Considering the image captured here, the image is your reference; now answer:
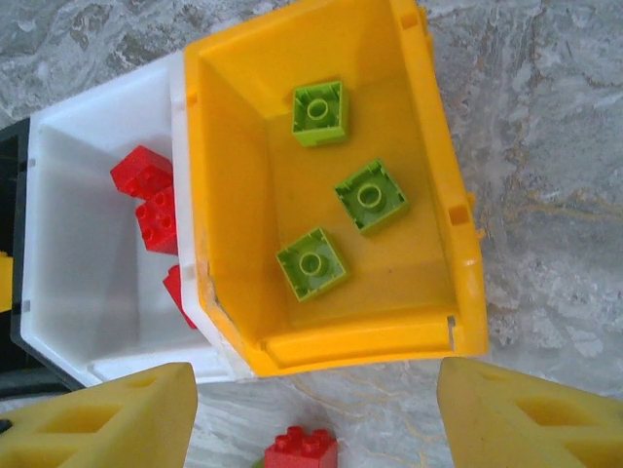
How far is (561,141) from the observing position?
0.670 ft

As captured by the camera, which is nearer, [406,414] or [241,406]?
[406,414]

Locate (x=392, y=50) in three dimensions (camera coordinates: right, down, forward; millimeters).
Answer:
(45, -104, 213)

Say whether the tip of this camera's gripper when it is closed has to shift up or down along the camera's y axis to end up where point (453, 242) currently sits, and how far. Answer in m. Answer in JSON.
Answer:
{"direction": "up", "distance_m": 0.033}

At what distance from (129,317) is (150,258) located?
4.4cm

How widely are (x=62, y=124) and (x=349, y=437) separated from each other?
26.1cm

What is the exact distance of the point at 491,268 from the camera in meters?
0.206

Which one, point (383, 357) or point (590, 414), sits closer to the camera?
point (590, 414)

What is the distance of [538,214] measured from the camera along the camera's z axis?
7.96 inches

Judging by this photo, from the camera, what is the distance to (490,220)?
21.0cm

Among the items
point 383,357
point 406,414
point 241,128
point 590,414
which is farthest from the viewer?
point 241,128

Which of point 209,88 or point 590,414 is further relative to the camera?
point 209,88

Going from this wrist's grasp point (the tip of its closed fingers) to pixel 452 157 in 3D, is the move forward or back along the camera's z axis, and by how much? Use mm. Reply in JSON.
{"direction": "forward", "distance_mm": 53}

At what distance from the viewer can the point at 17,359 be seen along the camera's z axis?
1.006ft

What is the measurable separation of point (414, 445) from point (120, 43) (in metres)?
0.395

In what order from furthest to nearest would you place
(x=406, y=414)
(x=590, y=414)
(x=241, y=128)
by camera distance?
(x=241, y=128)
(x=406, y=414)
(x=590, y=414)

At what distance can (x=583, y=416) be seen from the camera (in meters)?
0.065

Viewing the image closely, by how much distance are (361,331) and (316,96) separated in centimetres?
14.6

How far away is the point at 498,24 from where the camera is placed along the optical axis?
0.227 meters

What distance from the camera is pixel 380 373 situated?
0.712 feet

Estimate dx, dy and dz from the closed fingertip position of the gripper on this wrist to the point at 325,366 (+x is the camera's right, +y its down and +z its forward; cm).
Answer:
(0.6, 3.2, 10.2)

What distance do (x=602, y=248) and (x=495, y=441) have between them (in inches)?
6.71

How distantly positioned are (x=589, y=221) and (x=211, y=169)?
0.194 m

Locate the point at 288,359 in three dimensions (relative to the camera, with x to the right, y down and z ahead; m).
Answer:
(-0.013, 0.064, 0.196)

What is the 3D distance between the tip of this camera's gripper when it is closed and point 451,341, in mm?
102

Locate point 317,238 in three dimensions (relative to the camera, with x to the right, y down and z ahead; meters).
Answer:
(0.003, 0.002, 0.219)

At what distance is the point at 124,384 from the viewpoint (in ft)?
0.254
